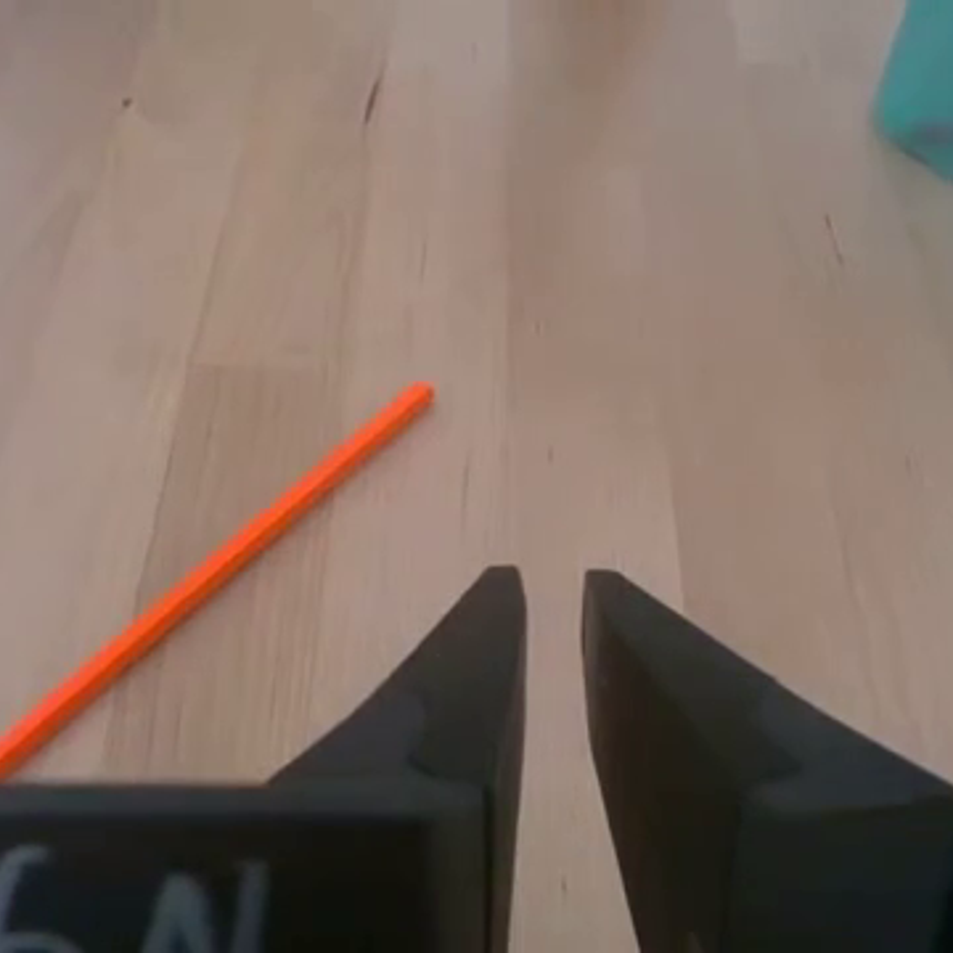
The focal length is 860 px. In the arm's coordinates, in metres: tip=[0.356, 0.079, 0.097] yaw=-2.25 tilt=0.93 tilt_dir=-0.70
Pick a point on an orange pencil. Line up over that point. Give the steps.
Orange pencil: pixel (72, 697)
Going straight down, the gripper lands at: (511, 803)
Offset right in the image ≈ -0.103 m
Offset up in the image ≈ 0.021 m
Image right, in the arm's axes = (cos(yaw), sin(yaw)) = (cos(-2.25), sin(-2.25)) = (-0.628, -0.778)
Image up, in the arm's axes = (-sin(yaw), cos(yaw)) = (0.778, -0.628)
Move = offset right × image right + offset up × image up = -0.103 × (-0.628, -0.778) + 0.021 × (0.778, -0.628) = (0.081, 0.067) m
New position = tip + move = (0.356, 0.079) + (0.081, 0.067) = (0.437, 0.146) m
Distance to move = √(0.081² + 0.067²) = 0.105 m
Lined up already (within 0.02 m)? 0.105 ≥ 0.02, so no
